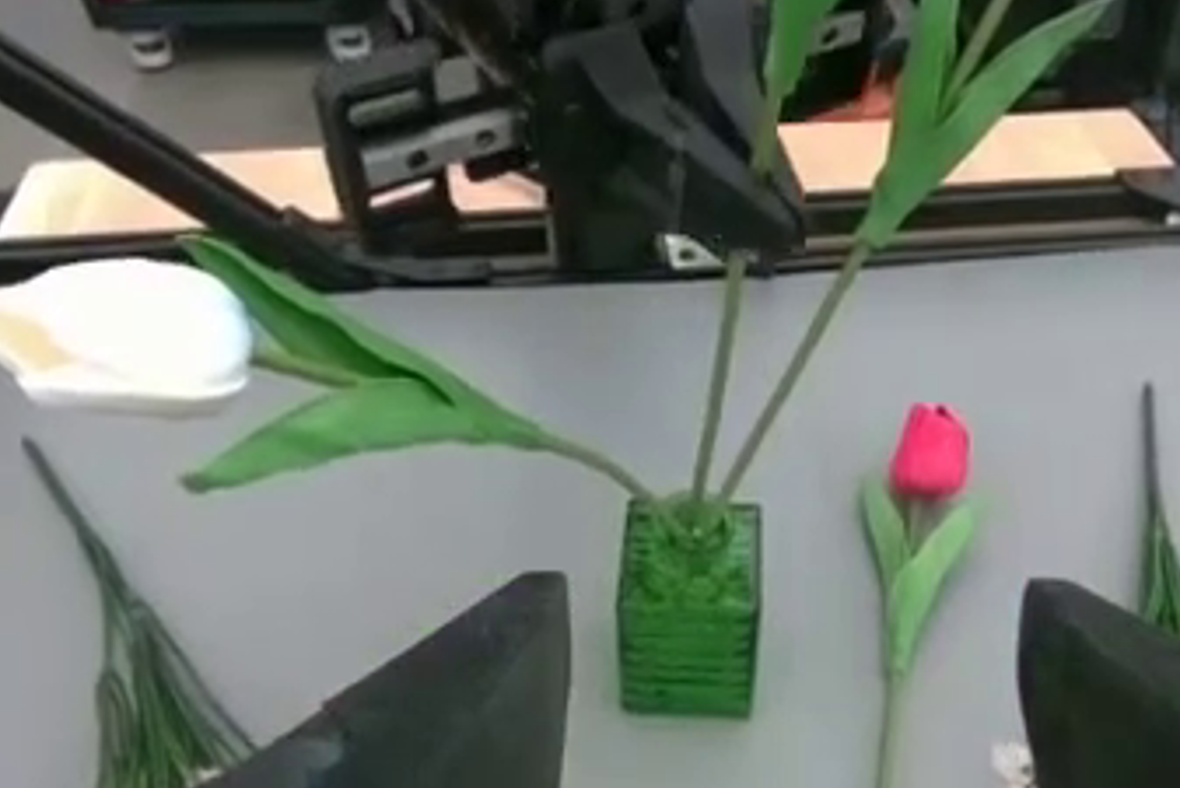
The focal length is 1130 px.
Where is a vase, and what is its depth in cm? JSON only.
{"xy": [688, 579], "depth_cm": 39.8}
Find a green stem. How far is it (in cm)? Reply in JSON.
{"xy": [859, 253], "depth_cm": 34.4}
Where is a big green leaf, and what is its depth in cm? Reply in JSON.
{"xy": [386, 415], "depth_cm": 25.8}
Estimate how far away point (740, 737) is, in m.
0.432
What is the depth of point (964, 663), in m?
0.457
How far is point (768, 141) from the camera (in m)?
0.284
